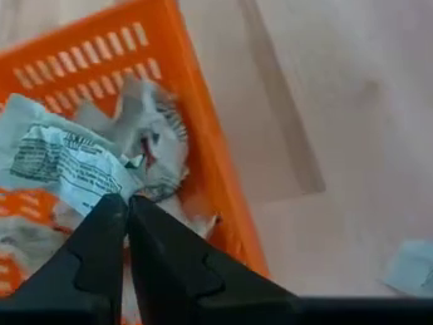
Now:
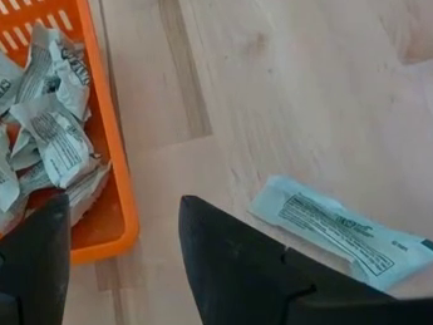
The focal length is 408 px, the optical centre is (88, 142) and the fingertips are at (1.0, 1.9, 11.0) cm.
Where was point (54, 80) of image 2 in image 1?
[147, 132]
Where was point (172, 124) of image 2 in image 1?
[277, 178]
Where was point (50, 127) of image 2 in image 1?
[143, 184]
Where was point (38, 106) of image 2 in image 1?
[129, 158]
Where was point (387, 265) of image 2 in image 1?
out of view
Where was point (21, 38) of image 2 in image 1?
[110, 87]
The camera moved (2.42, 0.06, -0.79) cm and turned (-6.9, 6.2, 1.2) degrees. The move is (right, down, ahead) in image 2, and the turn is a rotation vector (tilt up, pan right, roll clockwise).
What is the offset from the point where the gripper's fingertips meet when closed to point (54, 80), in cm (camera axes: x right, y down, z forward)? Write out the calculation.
Match in image 1: (147, 132)
Lens distortion: small
Corrected for the turn = (147, 132) rotated by (6.9, -6.2, -1.2) degrees = (102, 82)
Parallax in x = 102 − 54 = 48 px
Pixels from centre = 102 − 88 = 14 px
Depth = (focal length × move right − pixels from centre × move ahead) / parallax = (408 × 2.42 − 14 × (-0.79)) / 48 = (987.36 − (-11.06)) / 48 = 998.42 / 48 = 20.8 cm
Right of the camera = (x − centre x) × depth / focal length = (54 − 88) × 20.8 / 408 = -1.7 cm
Down from the camera = (y − centre y) × depth / focal length = (80 − 142) × 20.8 / 408 = -3.2 cm
From the fingertips = (right, down, depth) − fingertips = (-1.7, -3.2, 20.8) − (1.0, 1.9, 11.0) = (-2.7, -5.1, 9.8) cm
Would closing now pinch that exact spot? no
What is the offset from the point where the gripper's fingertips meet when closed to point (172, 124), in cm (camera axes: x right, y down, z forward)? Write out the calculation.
Match in image 1: (277, 178)
Lens distortion: small
Corrected for the turn = (277, 178) rotated by (6.9, -6.2, -1.2) degrees = (225, 125)
Parallax in x = 225 − 172 = 53 px
Pixels from centre = 225 − 88 = 137 px
Depth = (focal length × move right − pixels from centre × move ahead) / parallax = (408 × 2.42 − 137 × (-0.79)) / 53 = (987.36 − (-108.23)) / 53 = 1095.59 / 53 = 20.7 cm
Right of the camera = (x − centre x) × depth / focal length = (172 − 88) × 20.7 / 408 = 4.3 cm
Down from the camera = (y − centre y) × depth / focal length = (124 − 142) × 20.7 / 408 = -0.9 cm
From the fingertips = (right, down, depth) − fingertips = (4.3, -0.9, 20.7) − (1.0, 1.9, 11.0) = (3.3, -2.8, 9.7) cm
Would closing now pinch that exact spot? no
